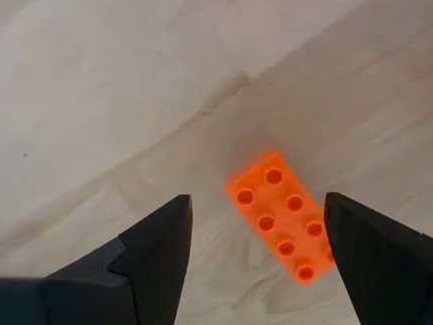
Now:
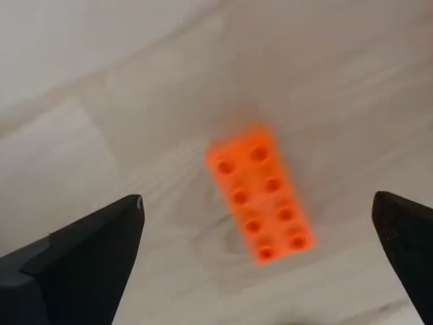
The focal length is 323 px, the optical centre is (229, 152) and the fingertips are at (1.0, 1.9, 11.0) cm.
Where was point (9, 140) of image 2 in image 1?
[53, 230]
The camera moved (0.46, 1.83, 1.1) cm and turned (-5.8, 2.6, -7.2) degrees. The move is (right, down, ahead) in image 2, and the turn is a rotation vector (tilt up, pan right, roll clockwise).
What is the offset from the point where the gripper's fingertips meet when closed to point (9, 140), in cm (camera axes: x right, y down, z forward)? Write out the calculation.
Match in image 1: (53, 230)
Lens distortion: small
Without the rotation = (53, 230) rotated by (5.8, -2.6, 7.2) degrees = (30, 174)
Disparity in y = 174 - 140 = 34 px
Pixels from centre = 174 - 152 = 22 px
Depth = (focal length × move down - pixels from centre × move ahead) / disparity = (323 × 1.83 - 22 × 1.1) / 34 = (591.09 - 24.2) / 34 = 566.89 / 34 = 16.7 cm
Right of the camera = (x - centre x) × depth / focal length = (9 - 229) × 16.7 / 323 = -11.4 cm
Down from the camera = (y - centre y) × depth / focal length = (140 - 152) × 16.7 / 323 = -0.6 cm
From the fingertips = (right, down, depth) - fingertips = (-11.4, -0.6, 16.7) - (1.0, 1.9, 11.0) = (-12.4, -2.5, 5.7) cm
Is that point where the fingertips would close? no
